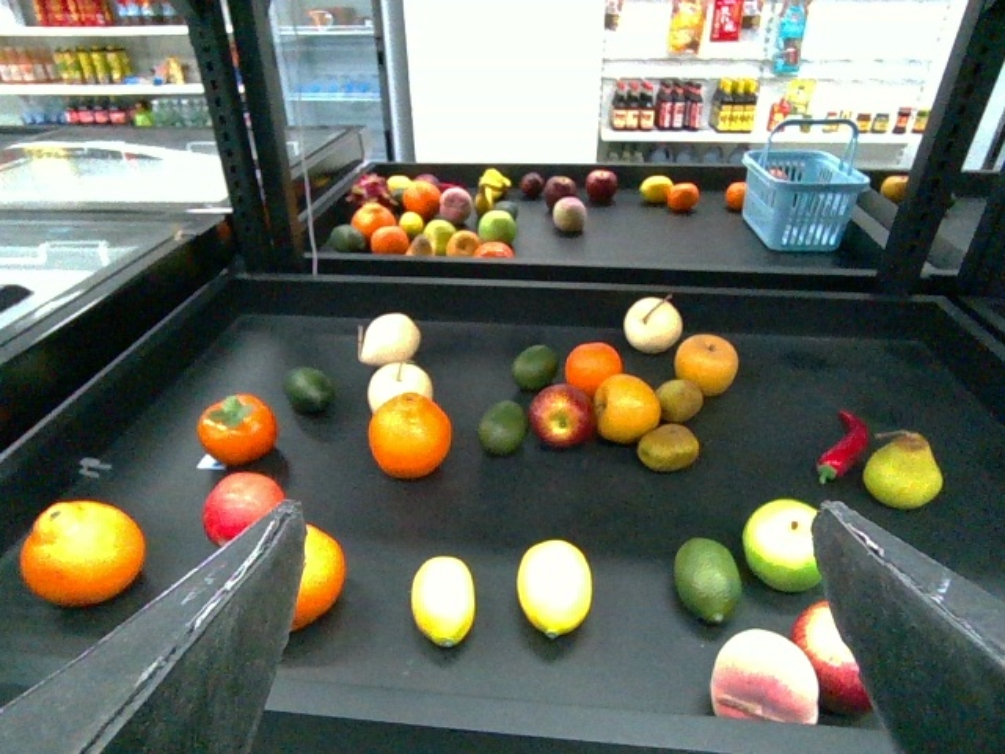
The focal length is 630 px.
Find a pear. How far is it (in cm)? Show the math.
Pixel: (905, 470)
Endpoints: (878, 501), (930, 449)
Size in the image = √((930 − 878)² + (501 − 449)²) = 74 px
Real size ≈ 8.0 cm
Distance from the camera = focal length × real size ÷ size in the image = 630 × 8.0 ÷ 74 = 68.1 cm
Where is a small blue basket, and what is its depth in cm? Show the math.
Pixel: (803, 192)
Endpoints: (748, 186), (869, 186)
Size in the image = 869 − 748 = 121 px
Real size ≈ 28.3 cm
Distance from the camera = focal length × real size ÷ size in the image = 630 × 28.3 ÷ 121 = 147.3 cm
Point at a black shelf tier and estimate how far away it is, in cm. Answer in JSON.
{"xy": [471, 731], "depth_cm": 43.5}
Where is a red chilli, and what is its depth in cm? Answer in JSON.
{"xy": [842, 443], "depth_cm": 76.4}
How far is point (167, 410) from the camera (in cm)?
86.9
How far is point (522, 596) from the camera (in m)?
0.57
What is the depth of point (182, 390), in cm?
91.2
